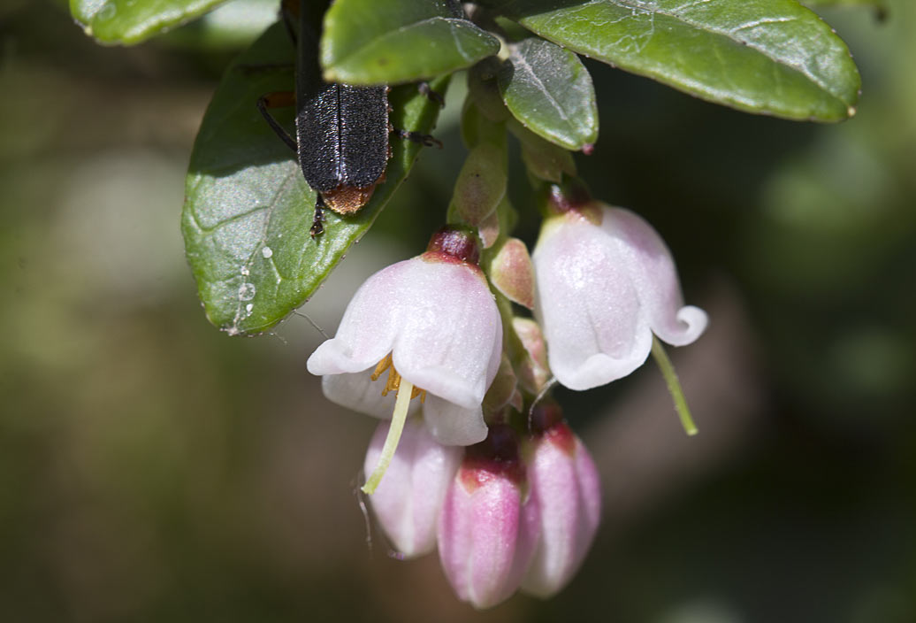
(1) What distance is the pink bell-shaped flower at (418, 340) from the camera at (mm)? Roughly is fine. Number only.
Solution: 43
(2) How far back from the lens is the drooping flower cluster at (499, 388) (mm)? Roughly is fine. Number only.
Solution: 46
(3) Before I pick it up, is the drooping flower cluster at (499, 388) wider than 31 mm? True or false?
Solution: false
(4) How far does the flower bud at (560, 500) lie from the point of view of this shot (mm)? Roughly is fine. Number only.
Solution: 48
